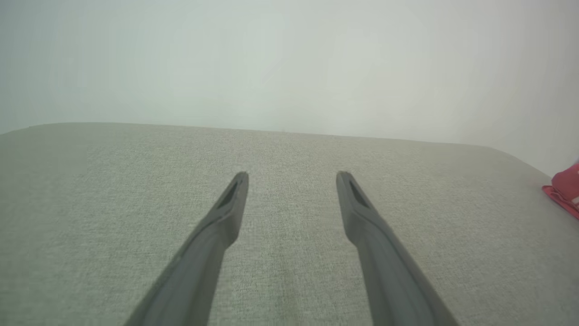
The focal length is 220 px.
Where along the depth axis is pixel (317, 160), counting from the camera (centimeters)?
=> approximately 31.9 centimeters
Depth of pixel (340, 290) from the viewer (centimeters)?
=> approximately 16.7 centimeters
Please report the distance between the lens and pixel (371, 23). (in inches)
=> approximately 19.3 inches
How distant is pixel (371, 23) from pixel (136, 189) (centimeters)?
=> approximately 56.6 centimeters
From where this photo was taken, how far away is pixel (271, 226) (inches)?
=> approximately 8.0 inches
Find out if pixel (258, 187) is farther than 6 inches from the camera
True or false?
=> true
